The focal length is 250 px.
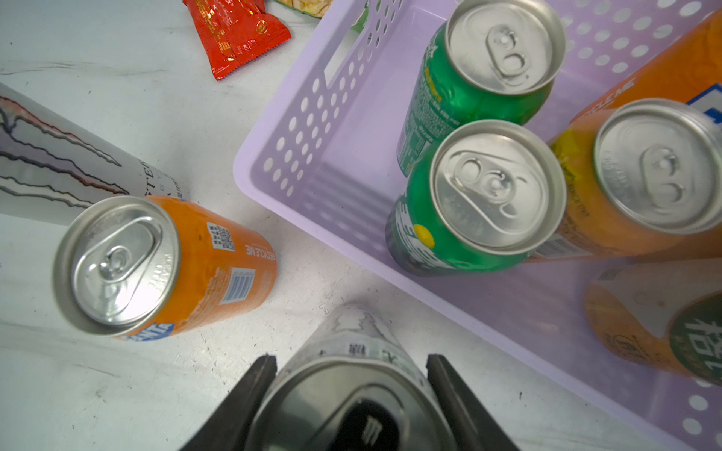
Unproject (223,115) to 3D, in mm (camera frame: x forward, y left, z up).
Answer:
(246, 125, 100)

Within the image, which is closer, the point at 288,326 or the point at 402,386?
the point at 402,386

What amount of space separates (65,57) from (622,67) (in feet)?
1.76

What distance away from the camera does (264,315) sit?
0.688ft

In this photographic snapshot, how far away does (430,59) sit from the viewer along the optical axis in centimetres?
13.0

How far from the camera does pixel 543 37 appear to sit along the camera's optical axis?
0.395 feet

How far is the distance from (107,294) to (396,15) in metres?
0.29

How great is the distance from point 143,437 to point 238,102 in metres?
0.28

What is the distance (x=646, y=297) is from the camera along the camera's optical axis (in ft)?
0.51

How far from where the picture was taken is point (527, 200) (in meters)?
0.10

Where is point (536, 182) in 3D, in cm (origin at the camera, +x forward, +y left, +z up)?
(10.7, -7.8, 1.7)

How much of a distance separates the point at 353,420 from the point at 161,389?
217 mm

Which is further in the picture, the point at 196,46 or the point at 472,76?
the point at 196,46

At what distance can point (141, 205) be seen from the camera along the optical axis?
0.11m

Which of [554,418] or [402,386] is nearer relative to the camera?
[402,386]

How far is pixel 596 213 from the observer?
10.8 centimetres

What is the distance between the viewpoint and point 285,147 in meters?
0.17
